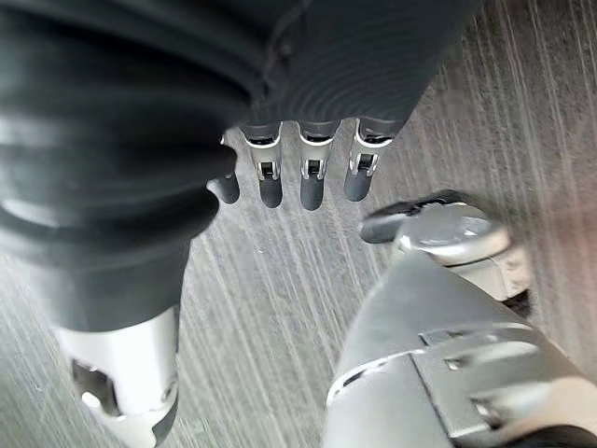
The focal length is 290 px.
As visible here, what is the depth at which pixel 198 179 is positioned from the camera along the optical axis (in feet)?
0.202

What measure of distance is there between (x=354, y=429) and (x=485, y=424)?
0.055m

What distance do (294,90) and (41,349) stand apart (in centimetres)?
109.6

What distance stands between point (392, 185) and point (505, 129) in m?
0.192

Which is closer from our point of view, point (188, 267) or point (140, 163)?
point (140, 163)

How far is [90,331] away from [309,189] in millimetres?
190

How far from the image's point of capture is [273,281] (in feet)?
2.107

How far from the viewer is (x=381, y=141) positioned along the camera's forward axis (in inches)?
6.43

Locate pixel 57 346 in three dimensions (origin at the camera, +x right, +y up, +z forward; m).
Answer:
(-0.634, -0.299, 0.825)

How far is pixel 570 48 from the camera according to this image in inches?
17.06

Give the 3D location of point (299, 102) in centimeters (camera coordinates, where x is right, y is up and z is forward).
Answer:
(0.4, 3.7, 7.8)

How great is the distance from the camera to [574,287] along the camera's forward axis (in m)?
0.523

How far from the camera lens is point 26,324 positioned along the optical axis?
825mm

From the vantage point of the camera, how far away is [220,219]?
0.627 m

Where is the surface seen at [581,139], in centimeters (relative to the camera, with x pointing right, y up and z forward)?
(47.8, 16.1, 46.2)

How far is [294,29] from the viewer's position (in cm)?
5.5

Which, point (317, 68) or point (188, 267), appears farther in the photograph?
point (188, 267)

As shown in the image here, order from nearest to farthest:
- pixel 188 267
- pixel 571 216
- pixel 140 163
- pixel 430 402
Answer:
1. pixel 140 163
2. pixel 430 402
3. pixel 571 216
4. pixel 188 267

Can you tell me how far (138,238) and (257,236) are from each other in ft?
1.868

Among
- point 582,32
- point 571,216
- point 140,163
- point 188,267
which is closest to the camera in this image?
point 140,163

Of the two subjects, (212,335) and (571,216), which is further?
(212,335)

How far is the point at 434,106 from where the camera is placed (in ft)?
1.610

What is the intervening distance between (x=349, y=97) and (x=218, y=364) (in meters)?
0.763
